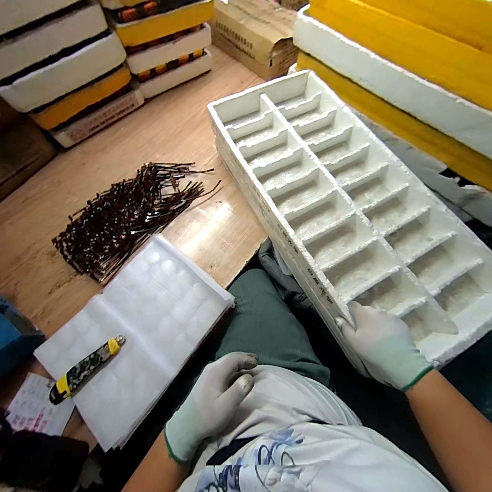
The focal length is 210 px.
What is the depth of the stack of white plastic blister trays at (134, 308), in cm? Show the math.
Opposite edges: (75, 406), (210, 276)
Actual size ≈ 44.0 cm
Size in the image = √((210 − 75)² + (406 − 276)²) = 187 px
Distance from the camera = focal length × actual size ÷ size in the image = 210 × 44.0 ÷ 187 = 49.4 cm
